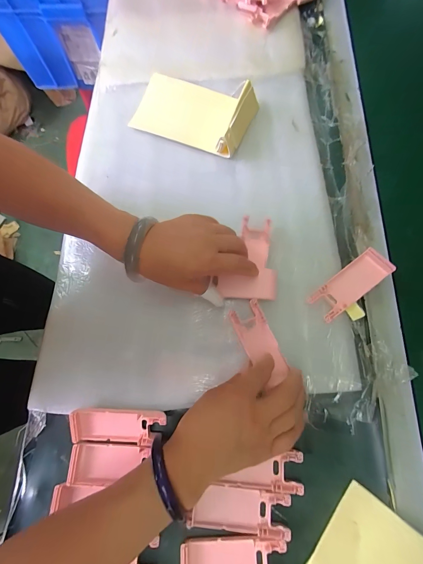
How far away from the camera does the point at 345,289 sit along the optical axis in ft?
1.060

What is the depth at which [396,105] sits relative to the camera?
933mm

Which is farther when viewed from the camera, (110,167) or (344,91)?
(344,91)

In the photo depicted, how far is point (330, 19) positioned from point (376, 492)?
726 millimetres

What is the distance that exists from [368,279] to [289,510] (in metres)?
0.273

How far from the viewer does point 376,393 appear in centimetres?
28.5

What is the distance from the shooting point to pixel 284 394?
0.829ft

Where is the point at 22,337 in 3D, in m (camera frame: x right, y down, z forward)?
(-0.787, 0.229, 1.098)

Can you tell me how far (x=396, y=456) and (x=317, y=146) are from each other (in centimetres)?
41.5

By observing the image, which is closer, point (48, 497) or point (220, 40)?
point (48, 497)

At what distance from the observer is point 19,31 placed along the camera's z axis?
68.2cm

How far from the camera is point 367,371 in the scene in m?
0.298

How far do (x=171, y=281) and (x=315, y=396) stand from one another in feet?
0.700

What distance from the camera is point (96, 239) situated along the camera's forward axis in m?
0.281

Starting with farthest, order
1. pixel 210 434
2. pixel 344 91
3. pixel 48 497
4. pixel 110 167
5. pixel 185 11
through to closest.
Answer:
pixel 185 11, pixel 344 91, pixel 110 167, pixel 48 497, pixel 210 434

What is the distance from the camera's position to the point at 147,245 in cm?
26.8

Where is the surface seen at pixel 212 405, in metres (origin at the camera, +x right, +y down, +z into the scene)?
(0.001, 0.117, 0.251)

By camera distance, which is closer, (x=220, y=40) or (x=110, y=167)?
(x=110, y=167)

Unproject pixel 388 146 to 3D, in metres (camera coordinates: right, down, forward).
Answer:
(0.688, -0.529, 1.028)

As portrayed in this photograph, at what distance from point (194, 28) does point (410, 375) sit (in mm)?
661

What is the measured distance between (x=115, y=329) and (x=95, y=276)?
79 millimetres

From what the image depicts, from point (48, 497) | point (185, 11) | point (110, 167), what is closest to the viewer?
point (48, 497)

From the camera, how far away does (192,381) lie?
0.317m
